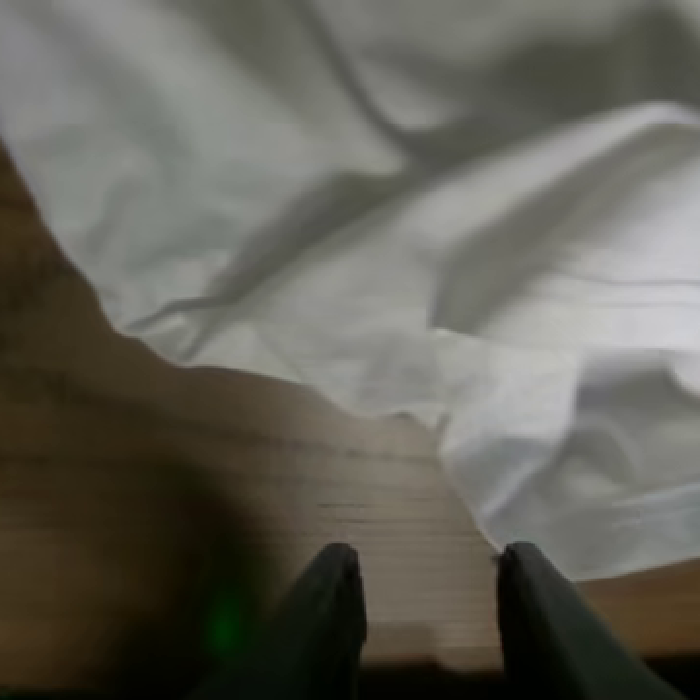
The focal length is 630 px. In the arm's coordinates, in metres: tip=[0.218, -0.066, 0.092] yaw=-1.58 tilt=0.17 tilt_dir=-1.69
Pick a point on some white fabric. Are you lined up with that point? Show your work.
White fabric: at (623, 232)
Where the gripper would land: (373, 330)
Error right in the picture ≈ 0.059 m
Error up in the picture ≈ 0.031 m
Picture right, in the arm's axes = (cos(yaw), sin(yaw)) = (cos(-1.58), sin(-1.58)) = (-0.009, -1.000)
Picture up, in the arm's axes = (-sin(yaw), cos(yaw)) = (1.000, -0.009)
Move = error right · picture right + error up · picture up = 0.059 · (-0.009, -1.000) + 0.031 · (1.000, -0.009) = (0.030, -0.059) m
Goal = tip + move = (0.218, -0.066) + (0.030, -0.059) = (0.248, -0.125) m
Length of the move = √(0.030² + (-0.059)²) = 0.066 m
Lined up (within 0.02 m)? 0.066 ≥ 0.02, so no
